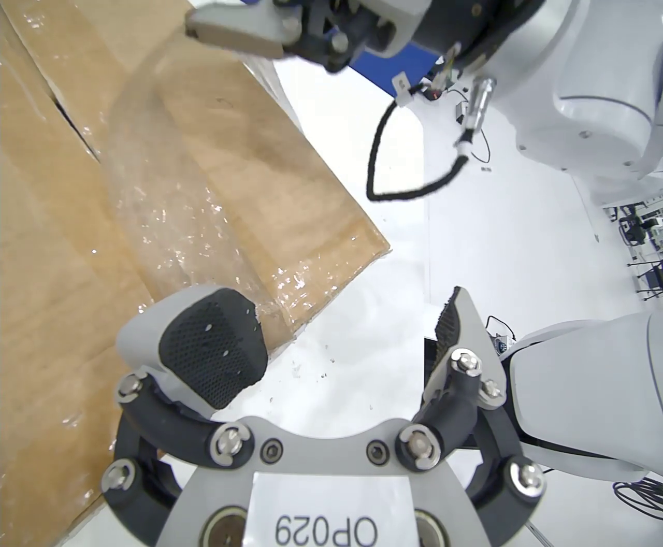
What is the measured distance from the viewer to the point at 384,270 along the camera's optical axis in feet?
1.266

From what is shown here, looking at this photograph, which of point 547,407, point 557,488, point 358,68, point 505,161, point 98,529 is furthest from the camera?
point 505,161

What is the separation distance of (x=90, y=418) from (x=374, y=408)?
28.7 cm

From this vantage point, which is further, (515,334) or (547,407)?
(515,334)

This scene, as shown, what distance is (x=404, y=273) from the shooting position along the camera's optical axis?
1.321 ft

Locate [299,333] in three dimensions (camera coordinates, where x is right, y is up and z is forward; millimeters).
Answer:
(-25, -65, 295)

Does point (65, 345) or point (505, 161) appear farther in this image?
point (505, 161)

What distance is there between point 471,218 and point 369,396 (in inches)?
76.29

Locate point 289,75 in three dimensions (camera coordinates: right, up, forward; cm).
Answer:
(-5.6, 36.1, 42.7)

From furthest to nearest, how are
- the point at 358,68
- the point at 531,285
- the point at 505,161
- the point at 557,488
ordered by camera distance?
the point at 505,161 > the point at 531,285 > the point at 557,488 > the point at 358,68

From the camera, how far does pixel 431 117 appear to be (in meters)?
2.070

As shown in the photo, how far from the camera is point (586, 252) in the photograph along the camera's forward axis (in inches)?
103.11

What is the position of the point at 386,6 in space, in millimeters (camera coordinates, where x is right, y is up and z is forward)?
(35, 144, 121)

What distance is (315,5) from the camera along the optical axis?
0.389ft

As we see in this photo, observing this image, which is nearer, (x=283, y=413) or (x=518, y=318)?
(x=283, y=413)

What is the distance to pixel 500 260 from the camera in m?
1.810

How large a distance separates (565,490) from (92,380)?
7.638 ft

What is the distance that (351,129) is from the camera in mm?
457

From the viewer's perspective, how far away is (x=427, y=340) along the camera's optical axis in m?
0.795

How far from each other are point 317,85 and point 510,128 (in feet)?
11.734

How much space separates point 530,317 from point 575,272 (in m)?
1.203

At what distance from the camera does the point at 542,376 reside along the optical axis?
0.375 metres

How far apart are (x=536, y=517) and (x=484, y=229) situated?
181.1 centimetres
